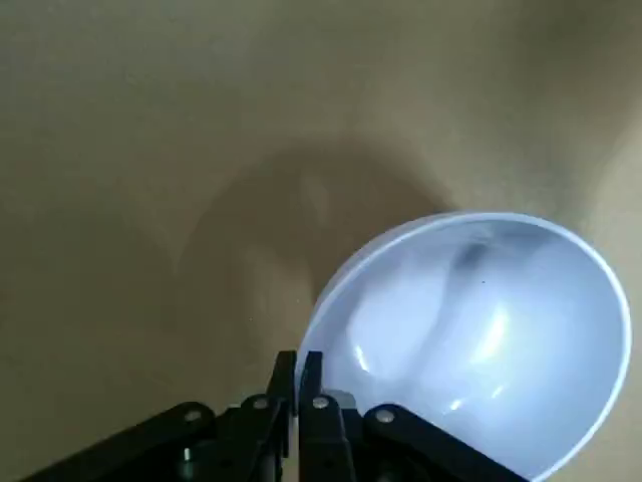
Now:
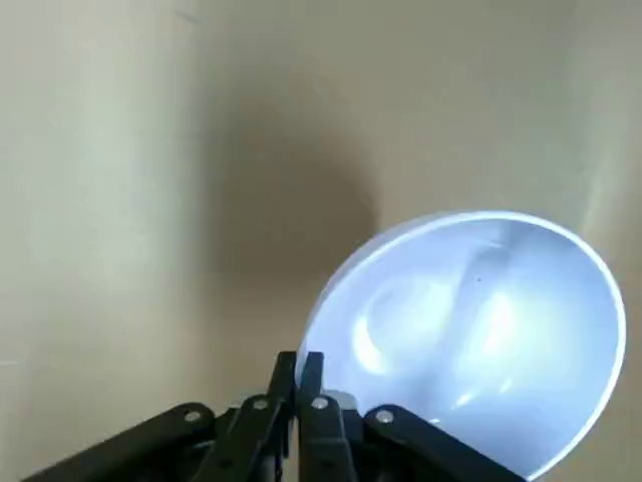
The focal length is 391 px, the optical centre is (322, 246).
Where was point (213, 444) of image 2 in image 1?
on the gripper
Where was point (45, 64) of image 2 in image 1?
out of view
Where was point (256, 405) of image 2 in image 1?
on the gripper
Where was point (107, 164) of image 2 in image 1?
out of view
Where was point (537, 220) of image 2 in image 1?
moved
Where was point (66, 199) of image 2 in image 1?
out of view
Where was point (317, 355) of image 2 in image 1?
on the gripper
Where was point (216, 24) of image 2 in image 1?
out of view
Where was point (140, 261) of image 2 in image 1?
out of view
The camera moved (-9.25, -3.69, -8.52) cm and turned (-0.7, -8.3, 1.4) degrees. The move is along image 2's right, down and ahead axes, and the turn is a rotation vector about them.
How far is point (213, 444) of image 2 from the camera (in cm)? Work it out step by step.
Match in image 1: it moves with the camera, so can't triangulate
Estimated depth ≈ 8.3 cm
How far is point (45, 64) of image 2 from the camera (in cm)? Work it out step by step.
Match in image 1: out of view, so can't triangulate
Estimated depth ≈ 20.6 cm
